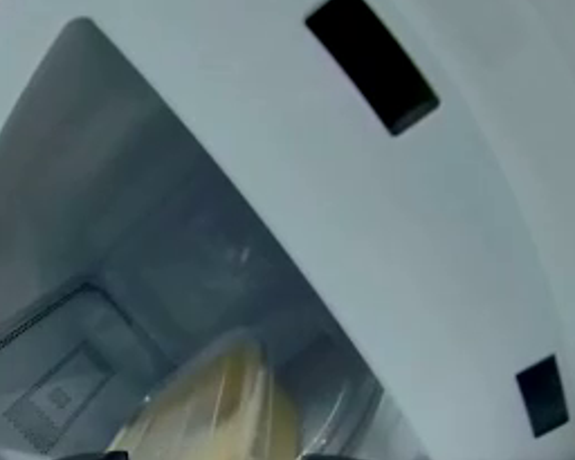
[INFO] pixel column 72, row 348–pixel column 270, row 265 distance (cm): 24
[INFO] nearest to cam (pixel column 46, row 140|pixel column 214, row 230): pixel column 46, row 140
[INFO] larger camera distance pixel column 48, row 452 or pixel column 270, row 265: pixel column 270, row 265
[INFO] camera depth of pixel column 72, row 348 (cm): 31
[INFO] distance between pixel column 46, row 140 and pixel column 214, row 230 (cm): 28
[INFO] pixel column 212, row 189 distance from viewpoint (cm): 34
